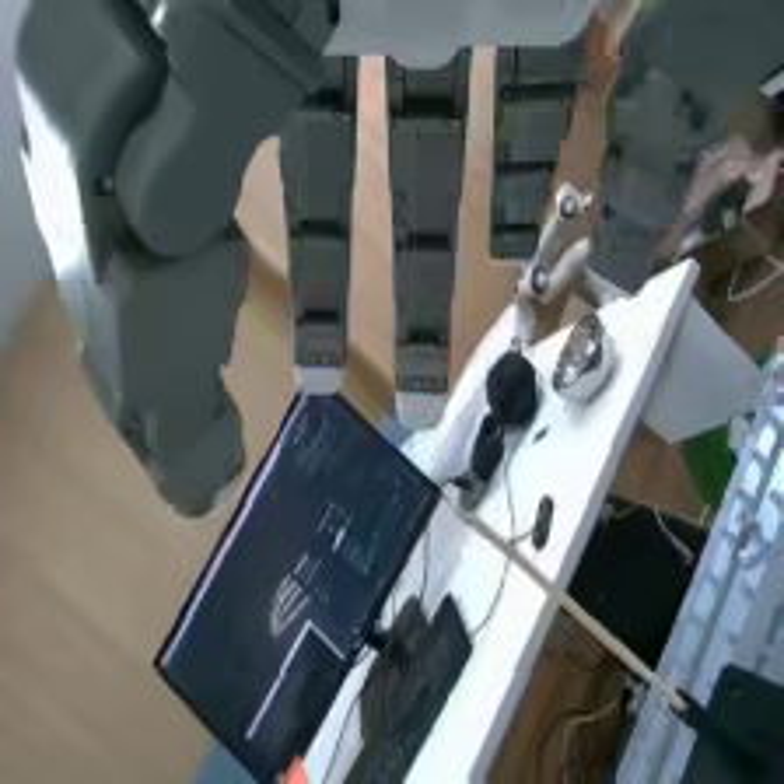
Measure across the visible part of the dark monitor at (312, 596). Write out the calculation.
True span ≈ 33.1 cm
Endpoints: (219, 547), (374, 629)
Apparent span = √((374 - 219)² + (629 - 547)²) = 175 px
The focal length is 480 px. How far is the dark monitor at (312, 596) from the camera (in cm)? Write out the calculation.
Depth = focal length · true span / apparent span = 480 · 33.1 / 175 = 90.8 cm
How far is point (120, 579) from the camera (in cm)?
249.7
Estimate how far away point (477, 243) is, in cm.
285.6
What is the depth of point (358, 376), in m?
2.782
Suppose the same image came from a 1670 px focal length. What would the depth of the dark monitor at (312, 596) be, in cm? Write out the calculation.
Depth = focal length · true span / apparent span = 1670 · 33.1 / 175 = 315.9 cm
